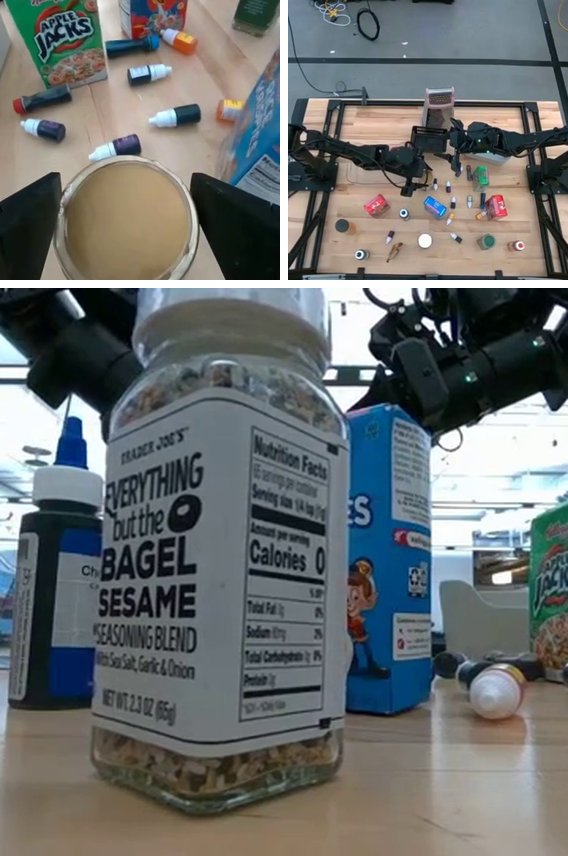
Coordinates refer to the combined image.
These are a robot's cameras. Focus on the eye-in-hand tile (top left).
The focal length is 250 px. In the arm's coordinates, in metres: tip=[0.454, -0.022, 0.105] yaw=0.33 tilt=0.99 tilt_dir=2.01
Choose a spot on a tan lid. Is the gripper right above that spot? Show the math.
Tan lid: at (125, 222)
Spot straight below the gripper: (128, 186)
Offset right in the image ≈ -0.002 m
Offset up in the image ≈ -0.016 m
Image right, in the arm's axes = (cos(yaw), sin(yaw)) = (cos(0.33), sin(0.33)) = (0.946, 0.324)
Image up, in the arm's axes = (-sin(yaw), cos(yaw)) = (-0.324, 0.946)
Move = offset right · image right + offset up · image up = -0.002 · (0.946, 0.324) + (-0.016) · (-0.324, 0.946) = (0.003, -0.016) m
Target = tip + move = (0.454, -0.022) + (0.003, -0.016) = (0.457, -0.038) m
Distance to move = √(0.003² + (-0.016)²) = 0.016 m
Lined up (within 0.02 m)? 0.016 < 0.02, so yes
